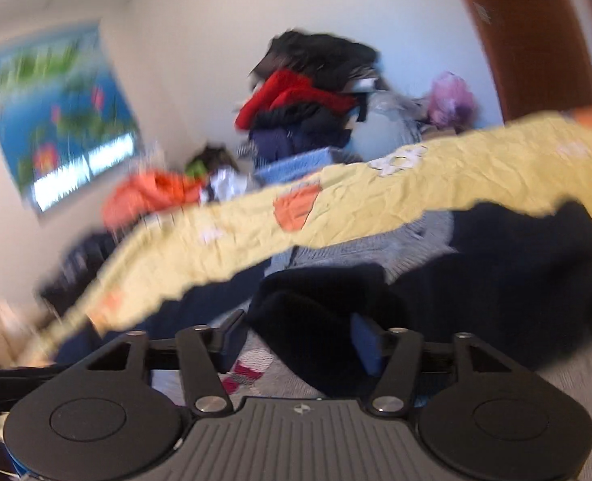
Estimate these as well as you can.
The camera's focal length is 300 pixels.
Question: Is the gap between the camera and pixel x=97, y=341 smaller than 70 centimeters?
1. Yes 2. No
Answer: 1. Yes

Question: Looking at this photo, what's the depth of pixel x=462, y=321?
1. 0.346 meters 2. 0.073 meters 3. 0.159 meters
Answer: 3. 0.159 meters

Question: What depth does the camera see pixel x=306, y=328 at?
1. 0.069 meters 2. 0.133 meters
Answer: 2. 0.133 meters

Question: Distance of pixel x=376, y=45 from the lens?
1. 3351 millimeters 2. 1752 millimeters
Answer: 2. 1752 millimeters

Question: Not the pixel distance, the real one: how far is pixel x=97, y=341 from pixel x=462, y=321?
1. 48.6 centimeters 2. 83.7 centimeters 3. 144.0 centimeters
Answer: 1. 48.6 centimeters

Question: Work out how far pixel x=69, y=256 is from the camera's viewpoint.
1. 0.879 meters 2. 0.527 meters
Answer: 1. 0.879 meters

